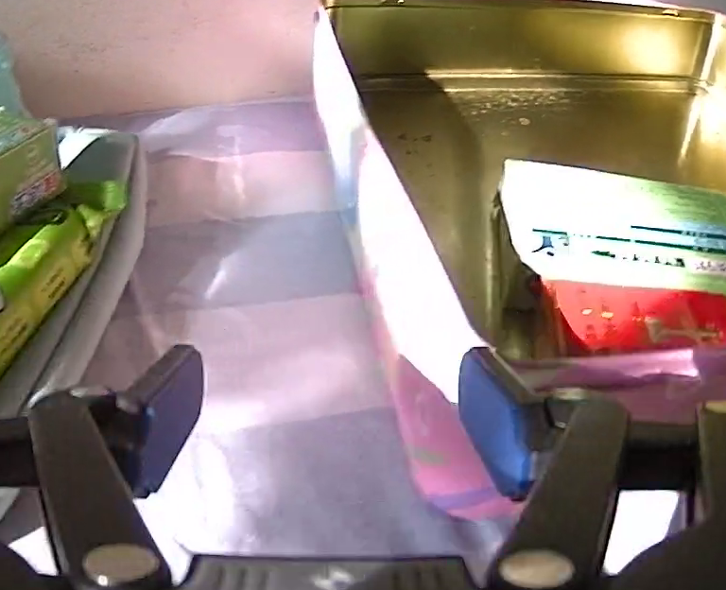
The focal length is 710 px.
* **farther item, the gold tin at x=516, y=2 vs the white-and-green box at x=639, y=233:** The gold tin
* **deeper of the red box at x=647, y=321 and the green packet at x=4, y=306:** The red box
* **the surface at x=109, y=87 depth beyond the pale tray at x=114, y=240:** 5 inches
* **sensor-to-surface at x=283, y=450 distance:** 9 inches
